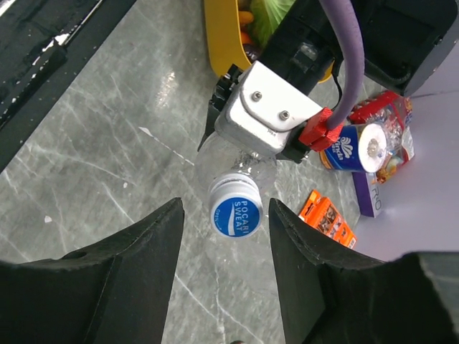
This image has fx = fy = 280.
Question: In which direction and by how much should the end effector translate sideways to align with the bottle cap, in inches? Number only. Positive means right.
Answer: 0.2

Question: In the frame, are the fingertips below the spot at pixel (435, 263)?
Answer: no

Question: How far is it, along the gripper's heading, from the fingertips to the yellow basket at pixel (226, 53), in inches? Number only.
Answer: 12.6

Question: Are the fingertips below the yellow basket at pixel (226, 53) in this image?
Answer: yes

